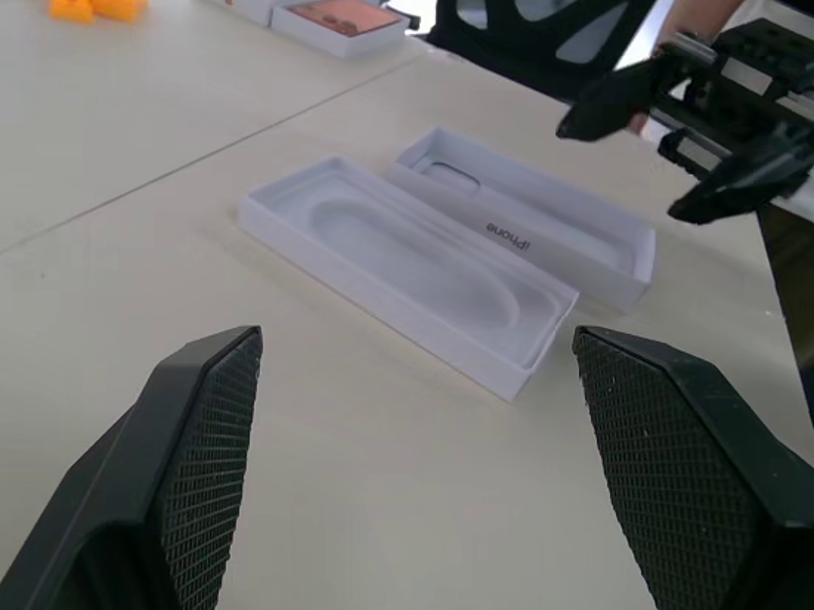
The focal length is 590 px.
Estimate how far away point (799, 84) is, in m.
0.234
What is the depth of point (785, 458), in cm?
6.3
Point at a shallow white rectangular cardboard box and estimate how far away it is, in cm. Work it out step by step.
Position in the image: (473, 303)
Endpoints: (278, 181), (547, 349)
Apparent span = sqrt((547 - 278)^2 + (349 - 181)^2) = 317 px
True span: about 17.3 cm
Depth = focal length * true span / apparent span = 590 * 17.3 / 317 = 32.2 cm
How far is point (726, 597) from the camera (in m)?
0.062
